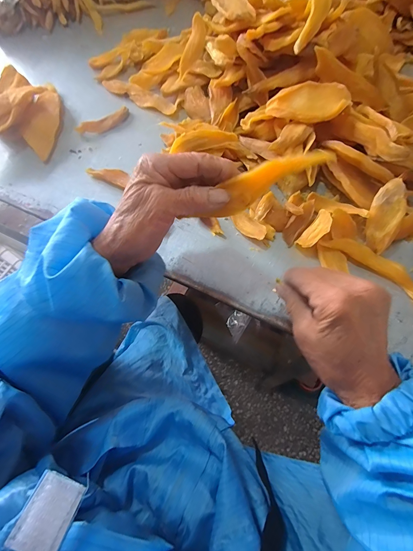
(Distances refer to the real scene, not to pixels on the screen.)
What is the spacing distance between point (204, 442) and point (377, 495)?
0.577 ft

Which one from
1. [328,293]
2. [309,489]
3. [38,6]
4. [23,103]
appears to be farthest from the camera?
[38,6]

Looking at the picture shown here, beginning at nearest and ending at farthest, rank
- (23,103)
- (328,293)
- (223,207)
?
(328,293)
(223,207)
(23,103)

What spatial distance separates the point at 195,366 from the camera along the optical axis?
1.705 ft

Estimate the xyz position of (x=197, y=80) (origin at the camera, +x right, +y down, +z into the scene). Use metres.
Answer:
(-0.016, -0.327, 0.478)

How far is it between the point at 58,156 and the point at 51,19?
0.417m

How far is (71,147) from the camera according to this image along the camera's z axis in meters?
0.447

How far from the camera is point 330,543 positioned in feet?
0.980

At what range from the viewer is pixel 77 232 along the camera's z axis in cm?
23.1

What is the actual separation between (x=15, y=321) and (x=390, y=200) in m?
0.404

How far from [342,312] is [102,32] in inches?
29.29

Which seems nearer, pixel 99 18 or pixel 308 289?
pixel 308 289

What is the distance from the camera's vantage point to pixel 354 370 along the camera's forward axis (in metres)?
0.206

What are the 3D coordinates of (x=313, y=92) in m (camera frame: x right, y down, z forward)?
(0.143, -0.244, 0.379)

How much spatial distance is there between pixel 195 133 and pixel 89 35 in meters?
0.435

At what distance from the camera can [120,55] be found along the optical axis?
20.86 inches

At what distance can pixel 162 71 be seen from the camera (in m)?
0.502

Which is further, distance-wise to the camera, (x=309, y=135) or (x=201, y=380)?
(x=201, y=380)

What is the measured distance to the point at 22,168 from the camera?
1.409 feet

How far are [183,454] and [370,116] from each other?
1.578 ft

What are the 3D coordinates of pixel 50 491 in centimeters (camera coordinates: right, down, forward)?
(-9.3, 12.9, 16.9)

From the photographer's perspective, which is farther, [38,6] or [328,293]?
[38,6]

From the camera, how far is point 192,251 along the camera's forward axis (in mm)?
357
